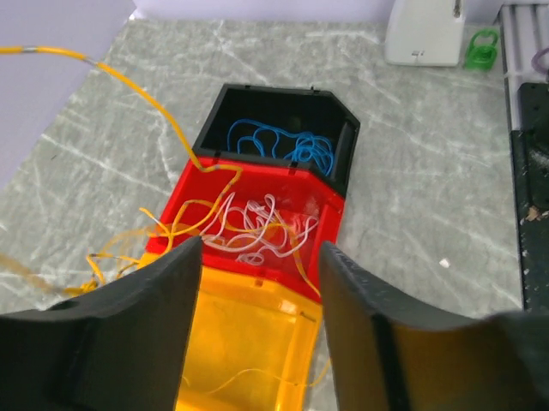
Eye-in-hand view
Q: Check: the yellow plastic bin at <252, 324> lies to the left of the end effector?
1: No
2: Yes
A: 2: Yes
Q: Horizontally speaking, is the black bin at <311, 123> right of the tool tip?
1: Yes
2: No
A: 1: Yes
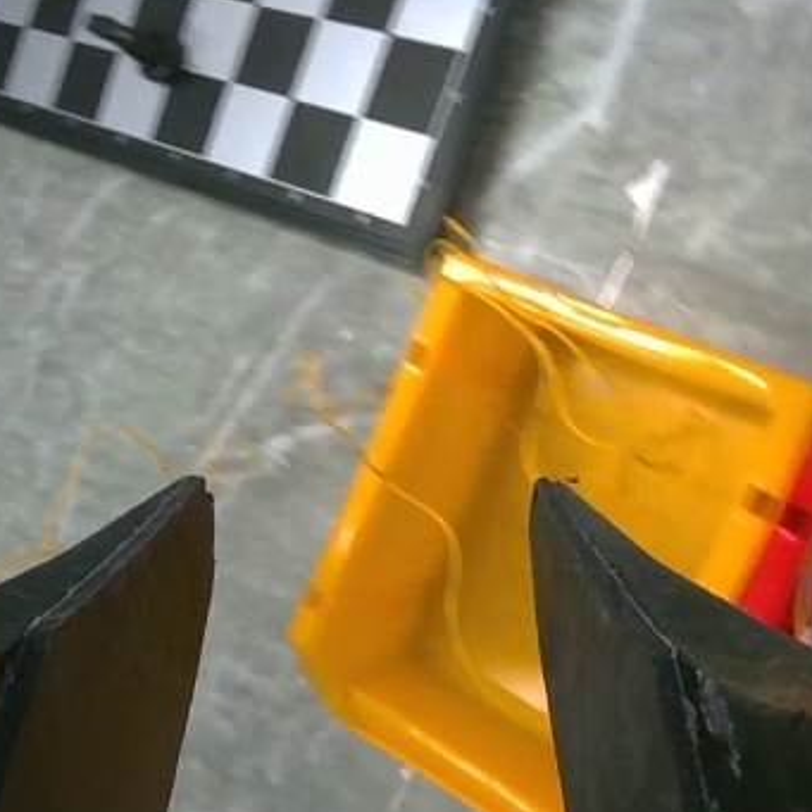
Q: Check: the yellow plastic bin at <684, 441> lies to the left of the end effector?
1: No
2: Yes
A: 1: No
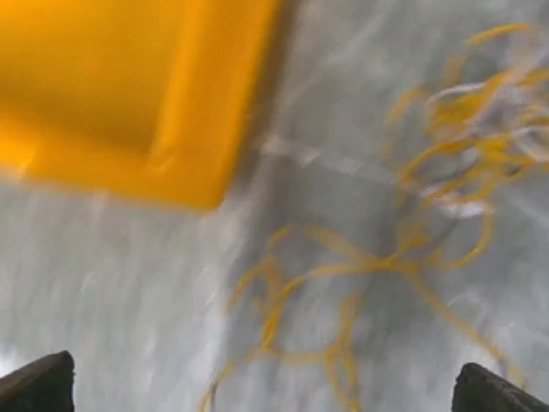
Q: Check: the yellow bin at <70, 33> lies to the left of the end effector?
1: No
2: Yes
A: 2: Yes
